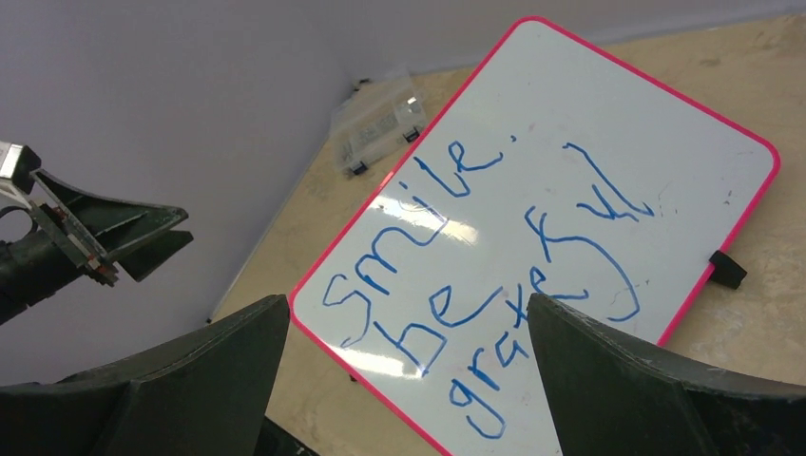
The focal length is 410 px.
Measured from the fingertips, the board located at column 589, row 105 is 14.3 in away.
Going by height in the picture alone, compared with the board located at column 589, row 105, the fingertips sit lower.
